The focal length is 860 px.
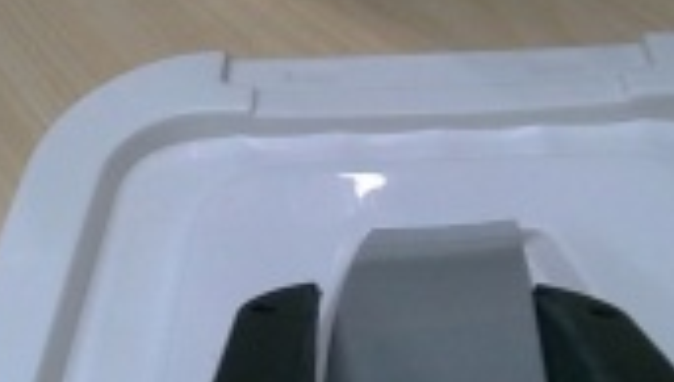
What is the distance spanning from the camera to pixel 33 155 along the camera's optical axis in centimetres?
17.6

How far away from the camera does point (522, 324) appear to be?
88 mm

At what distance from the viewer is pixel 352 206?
0.174 m

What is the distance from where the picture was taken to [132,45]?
0.220m

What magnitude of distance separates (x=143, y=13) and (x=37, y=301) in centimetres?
10.2

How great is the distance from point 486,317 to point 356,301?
0.014 metres

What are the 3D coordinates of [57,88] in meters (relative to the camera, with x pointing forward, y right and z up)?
(0.209, -0.067, 0.024)

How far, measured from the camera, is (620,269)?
0.529 feet

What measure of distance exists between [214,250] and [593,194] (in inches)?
3.03

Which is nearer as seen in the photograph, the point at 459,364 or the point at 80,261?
the point at 459,364

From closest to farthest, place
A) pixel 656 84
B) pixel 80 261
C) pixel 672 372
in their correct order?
pixel 672 372, pixel 80 261, pixel 656 84

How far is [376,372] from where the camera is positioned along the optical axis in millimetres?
85

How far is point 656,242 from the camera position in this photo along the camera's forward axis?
166mm

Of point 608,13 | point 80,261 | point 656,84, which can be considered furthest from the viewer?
point 608,13

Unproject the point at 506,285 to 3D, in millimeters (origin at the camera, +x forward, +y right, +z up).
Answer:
(94, 19, -11)

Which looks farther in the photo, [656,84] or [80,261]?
[656,84]

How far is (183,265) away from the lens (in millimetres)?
164

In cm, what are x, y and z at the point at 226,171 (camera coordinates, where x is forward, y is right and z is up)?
(18.1, -2.3, 0.4)

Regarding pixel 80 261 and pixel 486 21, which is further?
pixel 486 21

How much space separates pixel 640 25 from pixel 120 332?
144 mm

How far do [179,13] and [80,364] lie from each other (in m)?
0.109

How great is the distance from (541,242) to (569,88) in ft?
0.145

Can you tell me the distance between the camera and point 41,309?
5.84 inches
